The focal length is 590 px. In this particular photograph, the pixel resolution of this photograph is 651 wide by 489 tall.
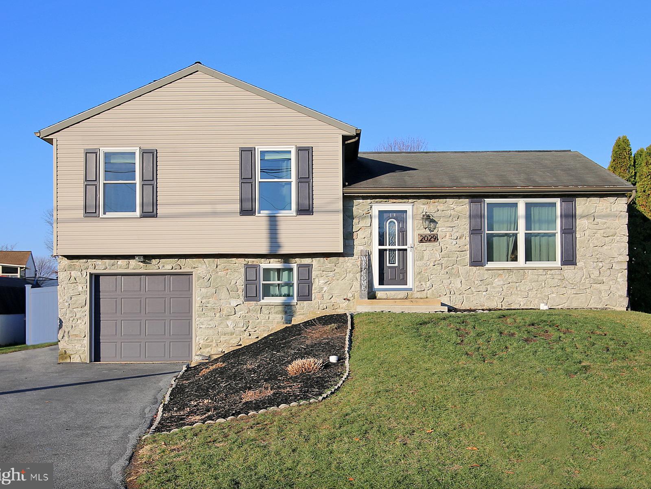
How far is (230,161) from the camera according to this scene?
45.6ft

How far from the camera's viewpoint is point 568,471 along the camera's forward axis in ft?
19.9

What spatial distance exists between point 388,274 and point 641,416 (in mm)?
7626

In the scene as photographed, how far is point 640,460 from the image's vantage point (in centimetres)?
617

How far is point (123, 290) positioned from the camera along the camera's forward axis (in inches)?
566

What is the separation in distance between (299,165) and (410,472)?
896cm

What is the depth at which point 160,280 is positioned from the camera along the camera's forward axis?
14.3 m

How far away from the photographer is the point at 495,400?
7786mm

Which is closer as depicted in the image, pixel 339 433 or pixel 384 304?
pixel 339 433

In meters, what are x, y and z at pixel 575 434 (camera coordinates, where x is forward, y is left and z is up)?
(6.79, -2.91, -2.21)

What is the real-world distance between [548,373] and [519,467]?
2774 millimetres

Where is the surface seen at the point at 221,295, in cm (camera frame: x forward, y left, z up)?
(1412, 247, -122)

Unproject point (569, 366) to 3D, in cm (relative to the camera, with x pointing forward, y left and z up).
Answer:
(889, -372, -185)

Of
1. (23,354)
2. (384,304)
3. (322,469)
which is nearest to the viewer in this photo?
(322,469)

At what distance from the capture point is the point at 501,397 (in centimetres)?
788

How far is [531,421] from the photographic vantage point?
7147mm

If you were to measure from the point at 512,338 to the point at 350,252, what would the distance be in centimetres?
490

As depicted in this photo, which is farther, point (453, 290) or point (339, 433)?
point (453, 290)

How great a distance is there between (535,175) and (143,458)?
11607 millimetres

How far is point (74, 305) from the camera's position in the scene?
46.6 ft

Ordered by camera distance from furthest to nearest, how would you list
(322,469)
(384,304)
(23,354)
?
(23,354), (384,304), (322,469)

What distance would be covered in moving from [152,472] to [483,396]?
4.29 meters

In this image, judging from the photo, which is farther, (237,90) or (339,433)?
(237,90)
